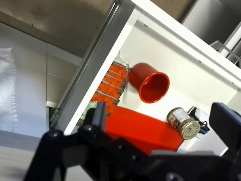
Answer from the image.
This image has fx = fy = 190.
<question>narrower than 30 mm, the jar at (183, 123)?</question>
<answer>nope</answer>
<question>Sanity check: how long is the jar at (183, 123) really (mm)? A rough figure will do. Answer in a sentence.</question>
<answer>It's about 112 mm long.</answer>
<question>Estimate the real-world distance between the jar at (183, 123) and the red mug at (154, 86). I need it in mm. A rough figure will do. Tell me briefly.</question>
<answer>Straight line: 174 mm.</answer>
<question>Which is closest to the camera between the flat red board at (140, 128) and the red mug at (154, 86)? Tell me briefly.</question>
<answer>The red mug, I think.</answer>
